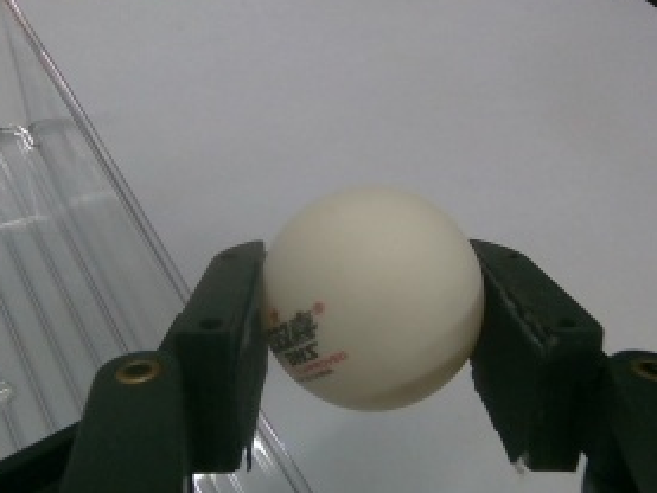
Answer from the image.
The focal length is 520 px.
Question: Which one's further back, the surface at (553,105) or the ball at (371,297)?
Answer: the surface at (553,105)

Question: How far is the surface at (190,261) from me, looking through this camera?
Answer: about 0.215m

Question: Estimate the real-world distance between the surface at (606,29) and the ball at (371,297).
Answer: about 0.487m

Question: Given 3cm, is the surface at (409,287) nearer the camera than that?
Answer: no

